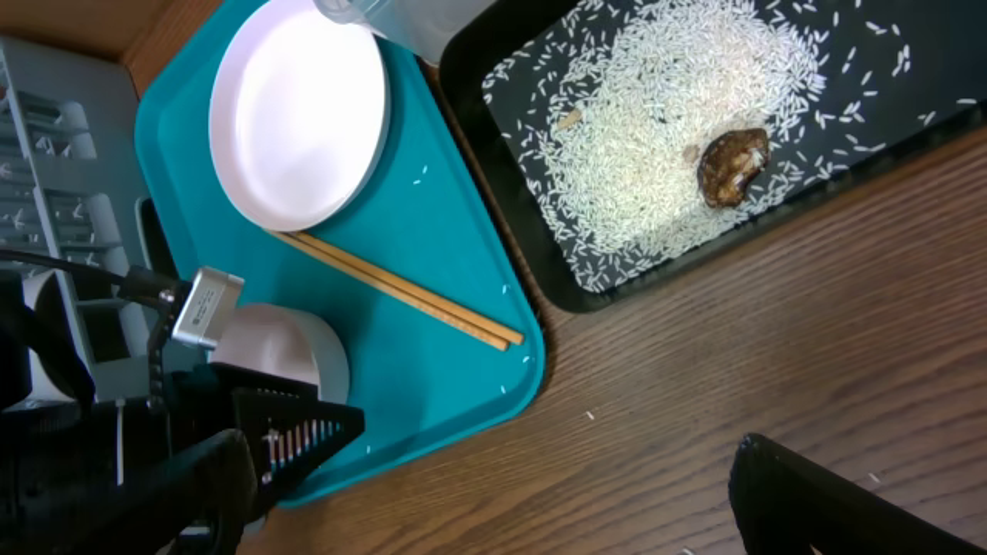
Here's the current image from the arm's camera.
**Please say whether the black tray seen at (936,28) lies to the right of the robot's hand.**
Yes.

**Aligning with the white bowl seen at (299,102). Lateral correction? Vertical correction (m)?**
Left: 0.16 m, then up: 0.03 m.

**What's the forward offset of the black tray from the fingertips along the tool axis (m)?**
0.19 m.

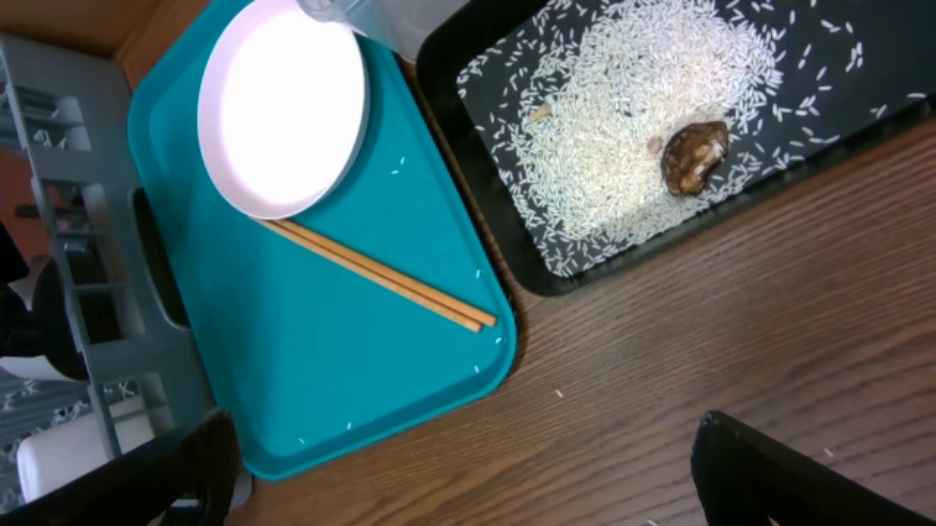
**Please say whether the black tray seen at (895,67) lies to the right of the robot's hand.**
Yes.

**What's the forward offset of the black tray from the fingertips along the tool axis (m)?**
0.18 m.

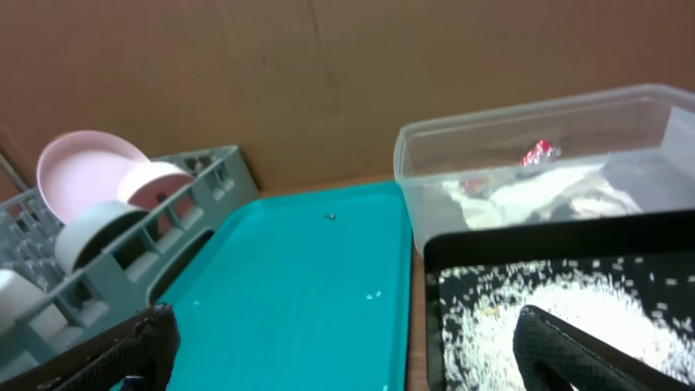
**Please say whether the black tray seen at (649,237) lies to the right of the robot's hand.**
Yes.

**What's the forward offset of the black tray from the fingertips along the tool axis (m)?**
0.21 m.

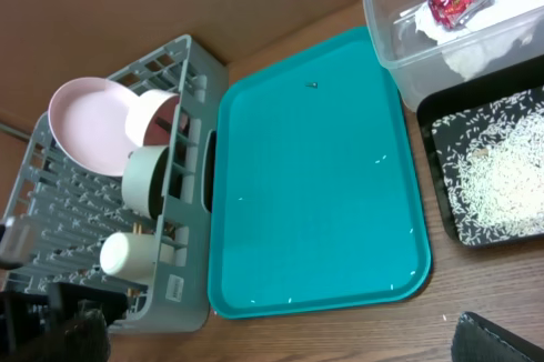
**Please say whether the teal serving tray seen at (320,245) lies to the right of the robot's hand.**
Yes.

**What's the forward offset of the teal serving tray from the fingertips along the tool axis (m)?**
0.33 m.

